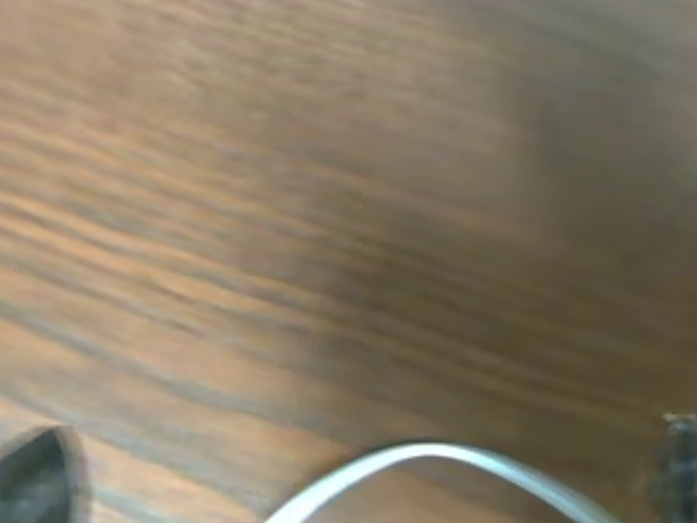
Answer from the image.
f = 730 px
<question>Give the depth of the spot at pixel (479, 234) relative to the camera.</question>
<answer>~22.1cm</answer>
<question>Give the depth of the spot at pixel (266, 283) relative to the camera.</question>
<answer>~21.1cm</answer>
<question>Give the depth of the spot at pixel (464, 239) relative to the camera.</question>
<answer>~22.0cm</answer>
